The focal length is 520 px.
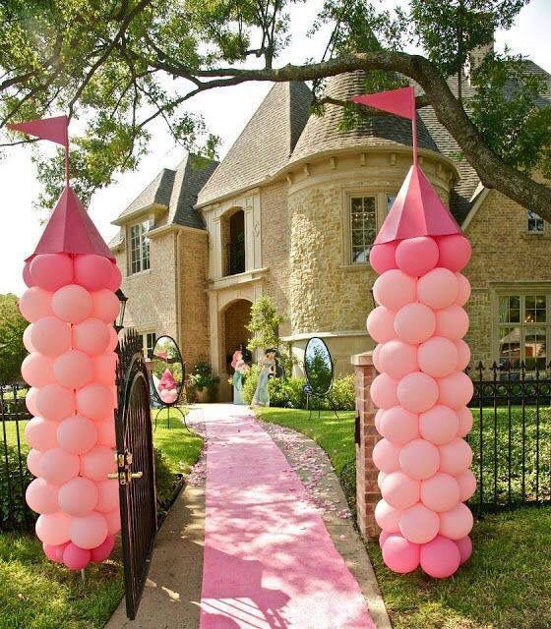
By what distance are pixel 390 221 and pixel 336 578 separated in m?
2.83

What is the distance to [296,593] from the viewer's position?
3.85 metres

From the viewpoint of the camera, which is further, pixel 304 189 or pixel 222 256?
pixel 222 256

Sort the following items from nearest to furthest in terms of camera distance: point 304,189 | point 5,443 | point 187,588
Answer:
point 187,588 < point 5,443 < point 304,189

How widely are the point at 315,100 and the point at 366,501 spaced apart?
760 centimetres

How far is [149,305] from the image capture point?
2025cm

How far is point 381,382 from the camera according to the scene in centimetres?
406

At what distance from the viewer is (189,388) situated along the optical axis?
60.3ft

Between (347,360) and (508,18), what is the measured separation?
8.81 meters

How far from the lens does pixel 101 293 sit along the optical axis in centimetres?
427

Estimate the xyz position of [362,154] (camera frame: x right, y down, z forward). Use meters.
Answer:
(2.40, -4.40, 14.39)

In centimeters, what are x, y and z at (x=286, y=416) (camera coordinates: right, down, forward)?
(27, 239, 1225)

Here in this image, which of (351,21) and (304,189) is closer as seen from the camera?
(351,21)

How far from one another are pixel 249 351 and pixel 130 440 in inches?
641

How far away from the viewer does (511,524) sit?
4770 millimetres

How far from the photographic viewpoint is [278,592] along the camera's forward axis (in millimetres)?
3881

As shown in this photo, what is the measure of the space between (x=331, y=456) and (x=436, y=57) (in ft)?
21.3

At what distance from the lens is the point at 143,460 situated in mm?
4621

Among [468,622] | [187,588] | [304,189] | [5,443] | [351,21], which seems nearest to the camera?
[468,622]

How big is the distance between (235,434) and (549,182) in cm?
1144

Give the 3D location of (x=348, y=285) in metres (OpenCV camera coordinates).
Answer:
(2.07, -0.82, 14.73)

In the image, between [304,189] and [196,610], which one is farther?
[304,189]

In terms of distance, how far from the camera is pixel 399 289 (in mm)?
3953
